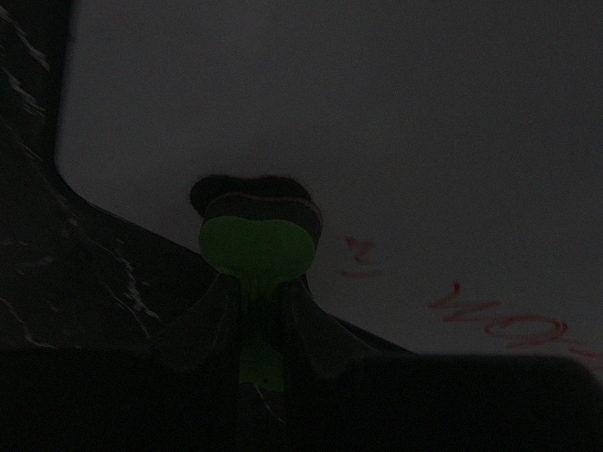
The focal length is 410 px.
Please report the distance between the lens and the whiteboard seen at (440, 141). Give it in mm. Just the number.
154
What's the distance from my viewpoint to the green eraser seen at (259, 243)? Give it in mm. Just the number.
123
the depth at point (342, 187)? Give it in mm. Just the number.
151
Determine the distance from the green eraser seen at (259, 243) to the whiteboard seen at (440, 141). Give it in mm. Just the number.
80
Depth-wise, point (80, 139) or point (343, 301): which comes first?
point (80, 139)
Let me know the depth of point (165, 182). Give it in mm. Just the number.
153
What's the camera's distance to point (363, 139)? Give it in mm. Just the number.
150
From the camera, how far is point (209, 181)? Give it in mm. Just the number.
154
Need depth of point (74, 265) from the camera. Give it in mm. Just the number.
150
